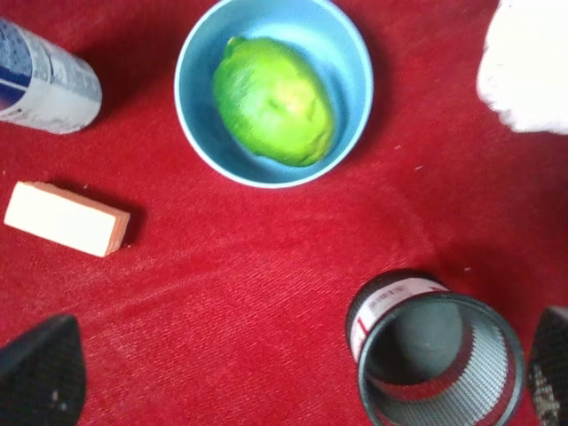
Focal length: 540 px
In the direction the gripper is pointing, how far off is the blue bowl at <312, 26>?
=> Roughly 253 mm.
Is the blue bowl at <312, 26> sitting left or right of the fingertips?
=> For the blue bowl at <312, 26>, it's right.
